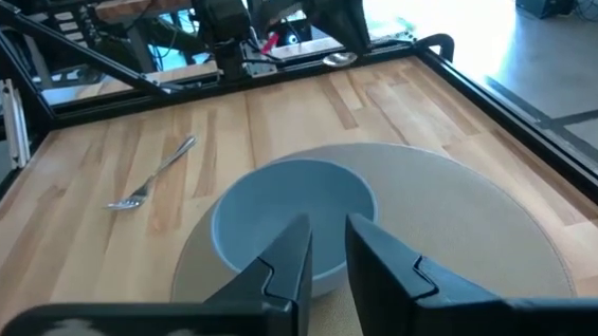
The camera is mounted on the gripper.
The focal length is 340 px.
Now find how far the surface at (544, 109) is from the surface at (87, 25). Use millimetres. About 2349 mm, straight-line.
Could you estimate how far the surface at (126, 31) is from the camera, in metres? Maybe 1.554 m.
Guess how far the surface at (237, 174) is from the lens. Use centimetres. Roughly 47.3 cm.
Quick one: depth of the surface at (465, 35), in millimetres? Close to 2766 mm.
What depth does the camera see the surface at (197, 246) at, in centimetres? 38.2 cm.
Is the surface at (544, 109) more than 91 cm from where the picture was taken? Yes
